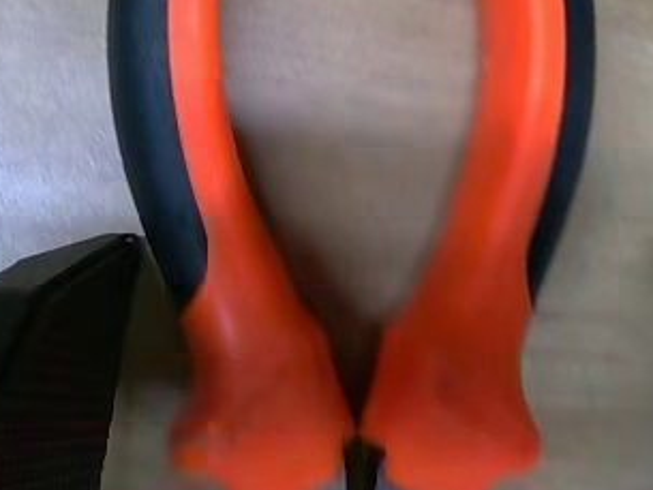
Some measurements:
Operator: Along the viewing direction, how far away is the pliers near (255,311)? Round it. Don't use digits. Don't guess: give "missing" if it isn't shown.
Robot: Nine centimetres.
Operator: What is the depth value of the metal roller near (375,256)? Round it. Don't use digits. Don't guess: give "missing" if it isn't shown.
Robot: missing
